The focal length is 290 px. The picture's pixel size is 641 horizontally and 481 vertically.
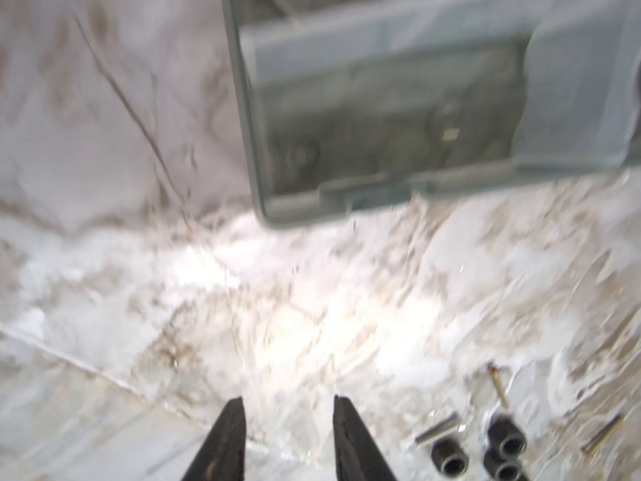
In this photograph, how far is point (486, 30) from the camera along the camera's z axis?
0.475 feet

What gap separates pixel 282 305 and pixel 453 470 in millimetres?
168

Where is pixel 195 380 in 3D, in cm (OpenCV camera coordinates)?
(-7.9, 8.2, 17.8)

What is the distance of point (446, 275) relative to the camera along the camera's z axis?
0.192 meters

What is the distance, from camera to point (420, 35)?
0.134 metres

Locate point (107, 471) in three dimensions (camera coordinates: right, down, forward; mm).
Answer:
(-143, 144, 180)

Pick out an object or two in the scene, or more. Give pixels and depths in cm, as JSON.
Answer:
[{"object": "nuts", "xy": [506, 442], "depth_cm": 22.2}]

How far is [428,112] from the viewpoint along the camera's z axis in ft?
0.552

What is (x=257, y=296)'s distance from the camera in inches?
6.83

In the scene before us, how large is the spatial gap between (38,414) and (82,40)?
202 millimetres

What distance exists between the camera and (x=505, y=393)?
221 mm

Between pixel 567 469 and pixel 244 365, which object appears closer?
pixel 244 365

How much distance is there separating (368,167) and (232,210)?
0.078 metres

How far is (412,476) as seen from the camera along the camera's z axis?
0.224 meters

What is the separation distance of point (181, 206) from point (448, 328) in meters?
0.179

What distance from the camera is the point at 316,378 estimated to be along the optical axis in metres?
0.192

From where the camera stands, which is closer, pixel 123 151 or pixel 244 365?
pixel 123 151

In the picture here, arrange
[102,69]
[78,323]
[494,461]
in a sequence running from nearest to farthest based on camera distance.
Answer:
[102,69]
[78,323]
[494,461]
